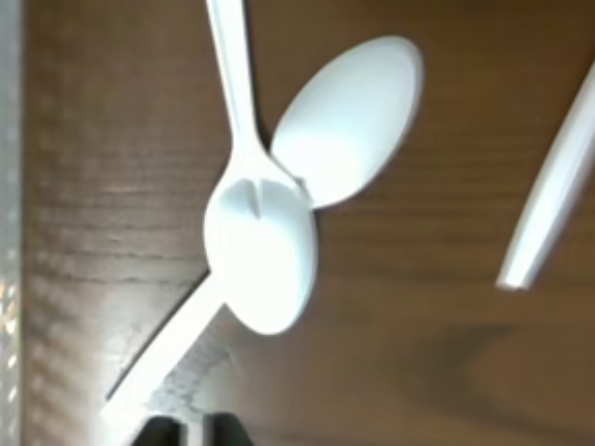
The surface at (x=377, y=166) is at a depth of 0.236 m.
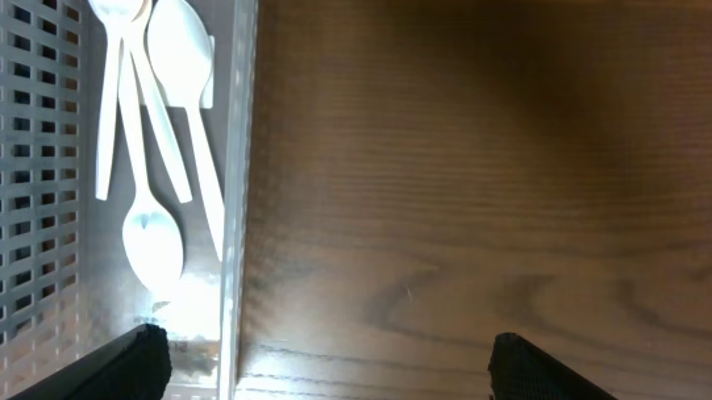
The surface at (x=274, y=262) is at a depth of 0.282 m.
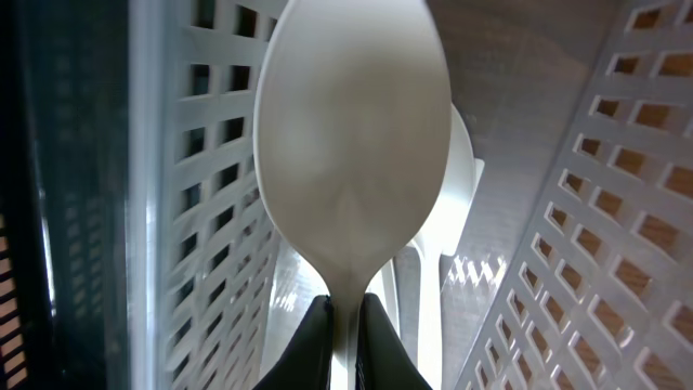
The surface at (x=69, y=112) is at a depth of 0.162 m.
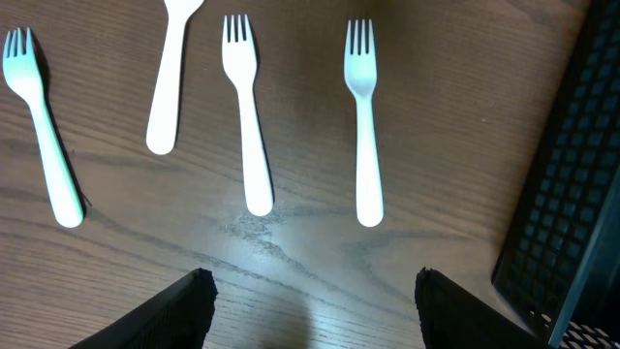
The surface at (x=357, y=57) is at a depth of 0.244 m.
